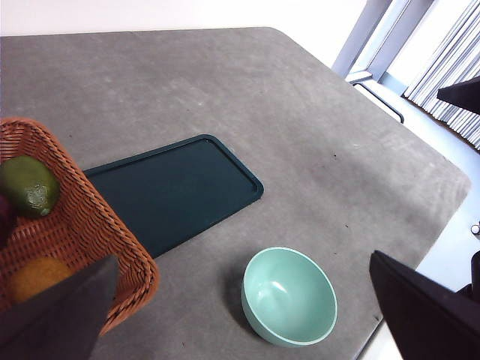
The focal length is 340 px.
**Question:** Using the camera on my hand, how far up or down is the bowl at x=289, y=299 from where I point in metres? Answer in a sentence.
**Answer:** To bring the jaws onto the bowl vertically in the wrist view, the gripper should travel 0.234 m down.

